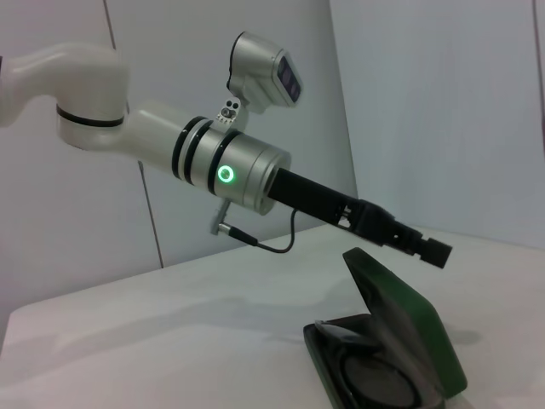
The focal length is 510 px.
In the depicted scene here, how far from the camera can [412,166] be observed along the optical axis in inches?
31.54

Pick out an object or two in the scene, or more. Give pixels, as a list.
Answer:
- case (418, 331)
- glasses (378, 385)

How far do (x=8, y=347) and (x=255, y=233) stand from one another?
0.42m

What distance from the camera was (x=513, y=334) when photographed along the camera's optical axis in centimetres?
44.7

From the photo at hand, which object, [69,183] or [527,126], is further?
[69,183]

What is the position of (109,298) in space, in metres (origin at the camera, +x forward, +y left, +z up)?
(0.710, 0.231, -0.127)

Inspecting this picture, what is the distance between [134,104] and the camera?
784mm

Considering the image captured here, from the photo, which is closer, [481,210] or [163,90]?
[481,210]

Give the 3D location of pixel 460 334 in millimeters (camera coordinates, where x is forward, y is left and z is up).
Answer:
(461, -161, -114)

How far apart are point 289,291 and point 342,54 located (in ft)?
1.52

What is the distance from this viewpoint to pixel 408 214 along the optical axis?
0.84m

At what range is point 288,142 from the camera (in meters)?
0.91

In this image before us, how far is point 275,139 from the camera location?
895 millimetres

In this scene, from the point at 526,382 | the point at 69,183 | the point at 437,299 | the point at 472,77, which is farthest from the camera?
the point at 69,183

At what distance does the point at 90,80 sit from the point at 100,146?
55mm

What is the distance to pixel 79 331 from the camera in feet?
1.98

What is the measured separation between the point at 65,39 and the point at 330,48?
43.4 cm

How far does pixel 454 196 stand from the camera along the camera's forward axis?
73.2cm
